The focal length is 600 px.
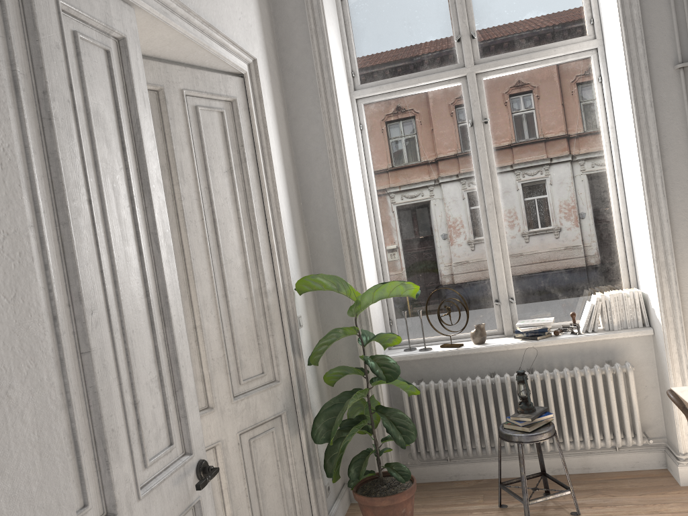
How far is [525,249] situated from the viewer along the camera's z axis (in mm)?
4277

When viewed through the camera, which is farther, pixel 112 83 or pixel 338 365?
pixel 338 365

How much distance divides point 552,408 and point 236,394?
209cm

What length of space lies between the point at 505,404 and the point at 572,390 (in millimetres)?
478

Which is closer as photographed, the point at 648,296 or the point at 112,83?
the point at 112,83

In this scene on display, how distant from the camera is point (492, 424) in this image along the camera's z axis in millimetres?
3992

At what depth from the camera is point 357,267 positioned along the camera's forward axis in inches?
159

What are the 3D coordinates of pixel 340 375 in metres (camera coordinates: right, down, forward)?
(-0.02, 0.70, 3.70)

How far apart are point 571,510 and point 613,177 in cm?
220

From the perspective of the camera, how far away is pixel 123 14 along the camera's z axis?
88.8 inches

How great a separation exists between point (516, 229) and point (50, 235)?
10.9ft

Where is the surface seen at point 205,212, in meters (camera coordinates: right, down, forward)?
(-0.72, -0.26, 3.07)

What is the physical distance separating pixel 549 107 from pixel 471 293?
56.0 inches

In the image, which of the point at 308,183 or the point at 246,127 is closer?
the point at 246,127

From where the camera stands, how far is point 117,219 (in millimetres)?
2064

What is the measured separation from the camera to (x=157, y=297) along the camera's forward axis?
224 centimetres

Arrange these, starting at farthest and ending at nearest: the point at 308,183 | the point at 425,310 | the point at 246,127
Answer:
1. the point at 425,310
2. the point at 308,183
3. the point at 246,127

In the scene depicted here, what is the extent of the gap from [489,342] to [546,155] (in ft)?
4.52

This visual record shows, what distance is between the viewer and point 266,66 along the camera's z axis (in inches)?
149

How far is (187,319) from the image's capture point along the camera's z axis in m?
2.92

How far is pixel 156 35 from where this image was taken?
2.67m

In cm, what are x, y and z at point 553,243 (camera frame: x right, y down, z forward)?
(149, -14, 423)

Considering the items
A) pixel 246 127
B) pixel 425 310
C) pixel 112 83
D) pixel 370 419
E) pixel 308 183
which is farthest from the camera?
pixel 425 310
